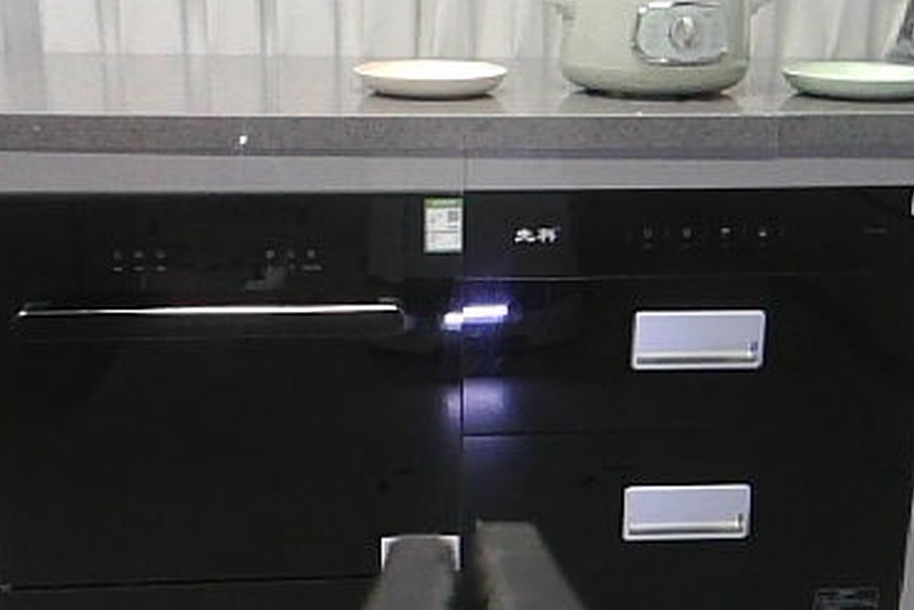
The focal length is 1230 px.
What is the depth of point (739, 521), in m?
1.598
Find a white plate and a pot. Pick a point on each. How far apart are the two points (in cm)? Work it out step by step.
White plate: pixel (838, 80), depth ≈ 153.8 cm
Pot: pixel (645, 43), depth ≈ 148.6 cm
Gap across the image ≈ 25.1 cm
Depth gap = 153.8 - 148.6 = 5.2 cm
Distance = sqrt(gap across the image^2 + depth gap^2) = sqrt(25.1^2 + 5.2^2) = 25.6 cm
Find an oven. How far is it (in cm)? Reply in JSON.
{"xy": [216, 397], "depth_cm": 148.5}
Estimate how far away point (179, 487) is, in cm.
151.6
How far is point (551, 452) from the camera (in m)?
1.547
